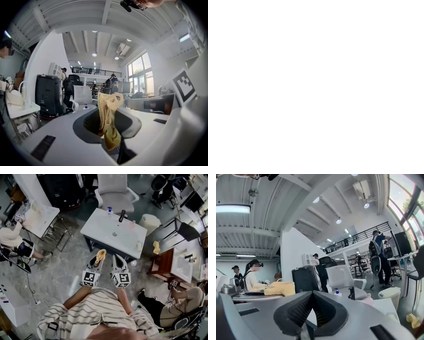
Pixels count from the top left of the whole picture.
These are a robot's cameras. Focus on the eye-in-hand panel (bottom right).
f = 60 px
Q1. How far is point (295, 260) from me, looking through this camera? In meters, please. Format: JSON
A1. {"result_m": 2.69}

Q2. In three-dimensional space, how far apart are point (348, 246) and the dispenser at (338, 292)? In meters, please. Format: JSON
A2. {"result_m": 5.56}

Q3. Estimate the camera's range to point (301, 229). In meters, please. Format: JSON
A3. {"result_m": 5.92}

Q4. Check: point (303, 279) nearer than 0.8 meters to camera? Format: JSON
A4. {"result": false}

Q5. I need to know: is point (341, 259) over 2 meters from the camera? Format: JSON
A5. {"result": true}

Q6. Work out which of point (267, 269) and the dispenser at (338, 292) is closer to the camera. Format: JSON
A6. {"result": "dispenser at (338, 292)"}

